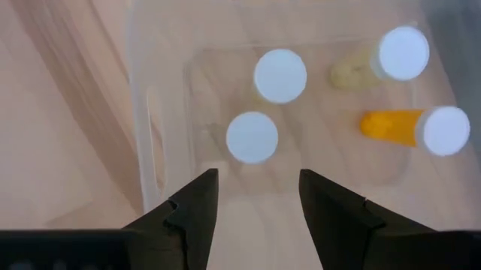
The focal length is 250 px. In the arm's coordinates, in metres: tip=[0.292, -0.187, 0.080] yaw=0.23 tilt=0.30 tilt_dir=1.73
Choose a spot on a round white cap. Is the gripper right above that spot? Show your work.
Round white cap: at (443, 128)
Spot straight below the gripper: (259, 169)
Gap right in the image ≈ 0.088 m
Gap up in the image ≈ 0.021 m
Image right, in the arm's axes = (cos(yaw), sin(yaw)) = (cos(0.23), sin(0.23)) = (0.974, 0.228)
Image up, in the arm's axes = (-sin(yaw), cos(yaw)) = (-0.228, 0.974)
Move = gap right × image right + gap up × image up = 0.088 × (0.974, 0.228) + 0.021 × (-0.228, 0.974) = (0.081, 0.041) m
Goal = tip + move = (0.292, -0.187) + (0.081, 0.041) = (0.373, -0.146) m
Distance to move = √(0.081² + 0.041²) = 0.091 m
Lined up (within 0.02 m)? 0.091 ≥ 0.02, so no
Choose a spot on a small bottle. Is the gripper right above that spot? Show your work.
Small bottle: at (393, 60)
Spot straight below the gripper: (259, 169)
Gap right in the image ≈ 0.064 m
Gap up in the image ≈ 0.055 m
Image right, in the arm's axes = (cos(yaw), sin(yaw)) = (cos(0.23), sin(0.23)) = (0.974, 0.228)
Image up, in the arm's axes = (-sin(yaw), cos(yaw)) = (-0.228, 0.974)
Move = gap right × image right + gap up × image up = 0.064 × (0.974, 0.228) + 0.055 × (-0.228, 0.974) = (0.050, 0.068) m
Goal = tip + move = (0.292, -0.187) + (0.050, 0.068) = (0.342, -0.119) m
Distance to move = √(0.050² + 0.068²) = 0.084 m
Lined up (within 0.02 m)? 0.084 ≥ 0.02, so no
